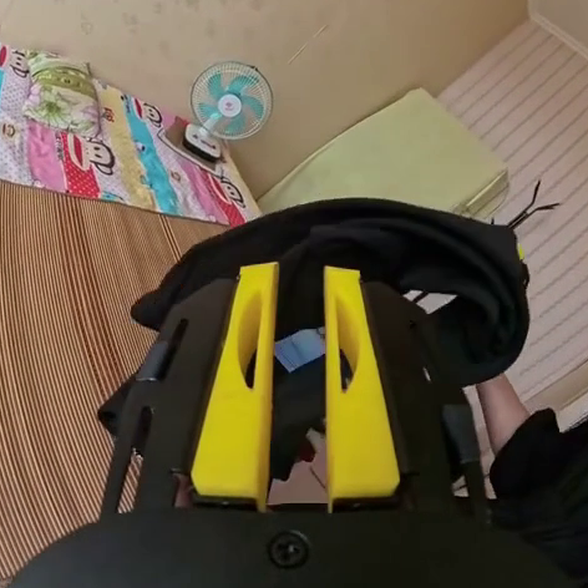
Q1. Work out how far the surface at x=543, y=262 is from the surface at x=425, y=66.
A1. 153 centimetres

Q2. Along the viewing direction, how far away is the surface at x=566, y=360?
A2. 177 centimetres

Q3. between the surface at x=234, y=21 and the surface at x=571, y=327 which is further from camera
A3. The surface at x=571, y=327

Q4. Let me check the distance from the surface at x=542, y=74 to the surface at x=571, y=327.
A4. 183 centimetres

